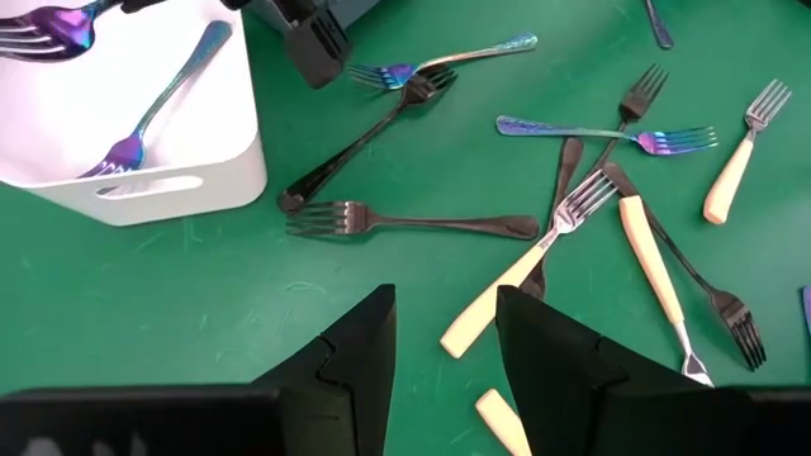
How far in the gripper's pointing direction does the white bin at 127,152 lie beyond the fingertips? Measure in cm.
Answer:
18.9
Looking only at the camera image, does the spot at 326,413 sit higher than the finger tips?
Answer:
no
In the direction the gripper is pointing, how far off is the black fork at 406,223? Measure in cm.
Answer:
21.6
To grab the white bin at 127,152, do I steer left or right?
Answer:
left
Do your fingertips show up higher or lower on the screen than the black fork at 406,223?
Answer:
lower
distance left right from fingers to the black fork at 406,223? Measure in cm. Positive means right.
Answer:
-1.4
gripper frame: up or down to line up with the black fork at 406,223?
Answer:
down
